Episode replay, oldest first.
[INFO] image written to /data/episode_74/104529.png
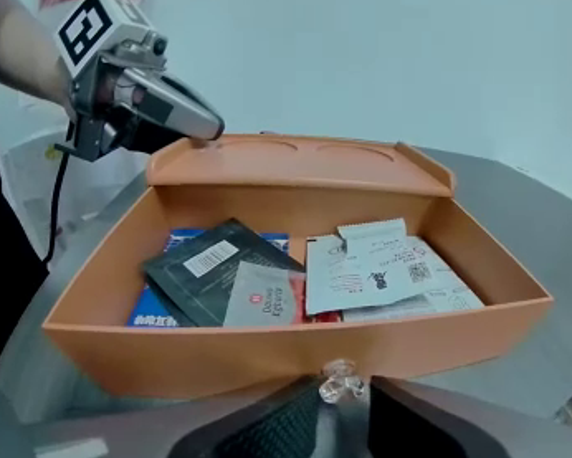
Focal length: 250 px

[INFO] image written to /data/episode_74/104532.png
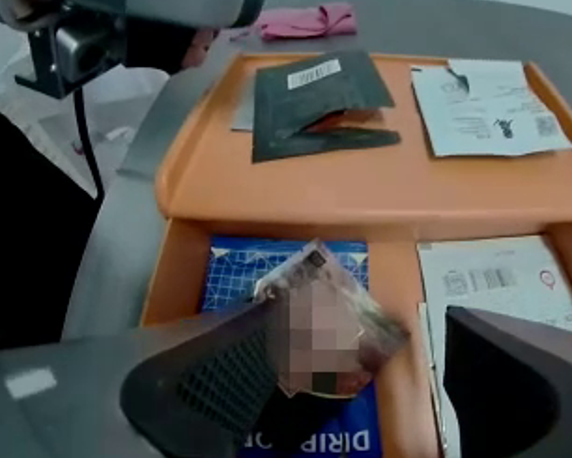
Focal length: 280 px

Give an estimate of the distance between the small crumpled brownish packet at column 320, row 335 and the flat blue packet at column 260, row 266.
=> 0.055 metres.
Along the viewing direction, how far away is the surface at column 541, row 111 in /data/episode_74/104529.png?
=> 0.690 metres.
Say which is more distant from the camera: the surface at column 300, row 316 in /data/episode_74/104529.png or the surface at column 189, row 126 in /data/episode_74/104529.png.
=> The surface at column 189, row 126 in /data/episode_74/104529.png.
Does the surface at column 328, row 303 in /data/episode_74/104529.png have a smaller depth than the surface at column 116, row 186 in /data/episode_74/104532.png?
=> Yes.
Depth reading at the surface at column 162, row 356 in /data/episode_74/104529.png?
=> 0.110 metres.
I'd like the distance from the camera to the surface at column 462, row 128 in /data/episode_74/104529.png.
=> 0.735 metres.
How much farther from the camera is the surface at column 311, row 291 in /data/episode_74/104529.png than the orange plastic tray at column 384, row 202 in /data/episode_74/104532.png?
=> 0.028 metres.
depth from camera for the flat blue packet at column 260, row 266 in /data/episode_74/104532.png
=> 0.180 metres.
